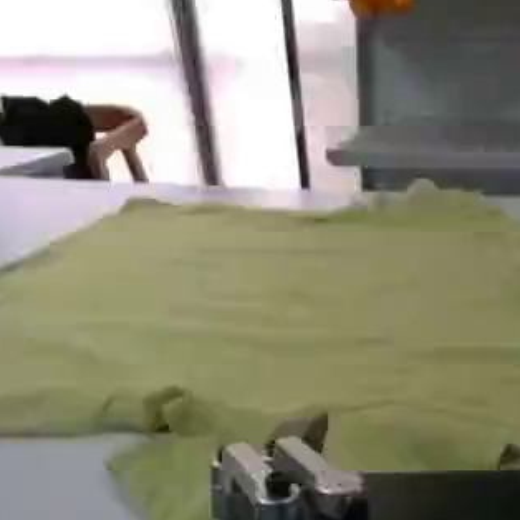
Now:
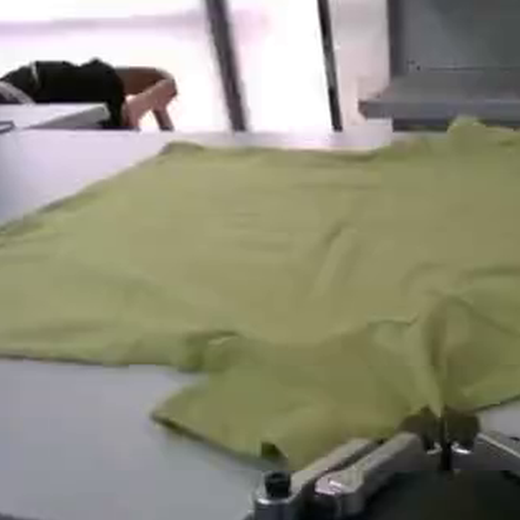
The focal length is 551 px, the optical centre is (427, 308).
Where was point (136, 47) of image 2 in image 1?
[107, 84]
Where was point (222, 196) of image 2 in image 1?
[185, 257]
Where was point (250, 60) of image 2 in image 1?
[223, 102]
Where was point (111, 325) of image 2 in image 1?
[66, 399]
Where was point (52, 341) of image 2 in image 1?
[5, 417]
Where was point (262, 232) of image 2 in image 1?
[222, 299]
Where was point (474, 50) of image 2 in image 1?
[441, 102]
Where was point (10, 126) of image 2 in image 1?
out of view
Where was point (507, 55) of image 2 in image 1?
[473, 107]
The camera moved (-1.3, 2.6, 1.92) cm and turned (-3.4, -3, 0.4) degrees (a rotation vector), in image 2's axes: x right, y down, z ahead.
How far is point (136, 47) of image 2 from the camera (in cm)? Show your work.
In image 1: (107, 84)
Lens distortion: small
Corrected for the turn = (107, 84) rotated by (3.4, 3, -0.4) degrees = (135, 54)
Shift in y = 54 - 47 = 7 px, too small to triangulate
Depth: about 197.8 cm
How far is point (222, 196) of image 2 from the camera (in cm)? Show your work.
In image 1: (185, 257)
Lens distortion: small
Corrected for the turn = (185, 257) rotated by (3.4, 3, -0.4) degrees = (217, 227)
Shift in y = 227 - 196 = 31 px
Pixels from centre = 227 - 308 = -81 px
Depth = (focal length * move down - pixels from centre * move ahead) / shift = (551 * 2.6 - (-81) * 1.92) / 31 = (1432.6 - (-155.52)) / 31 = 1588.12 / 31 = 51.2 cm
